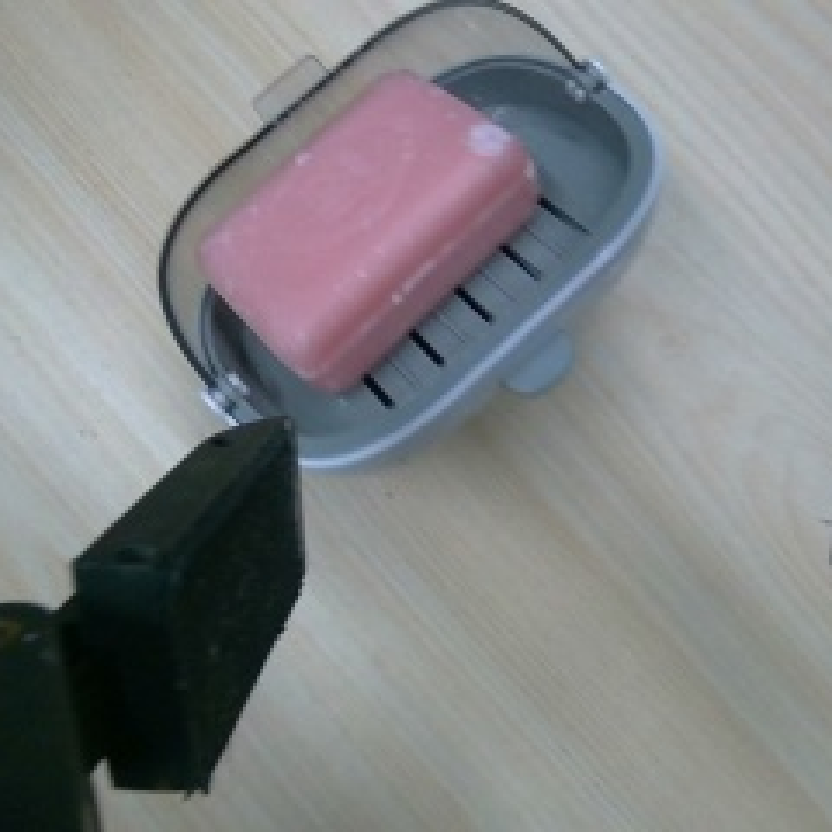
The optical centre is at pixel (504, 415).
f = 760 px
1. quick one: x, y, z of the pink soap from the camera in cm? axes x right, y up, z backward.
-3.2, 4.5, -17.6
